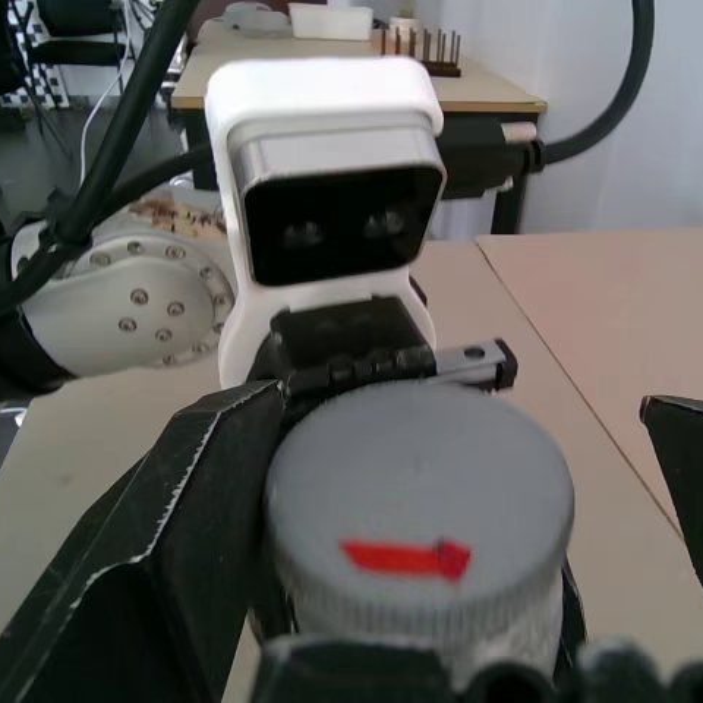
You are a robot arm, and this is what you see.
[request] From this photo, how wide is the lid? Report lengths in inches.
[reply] ~1.8 in
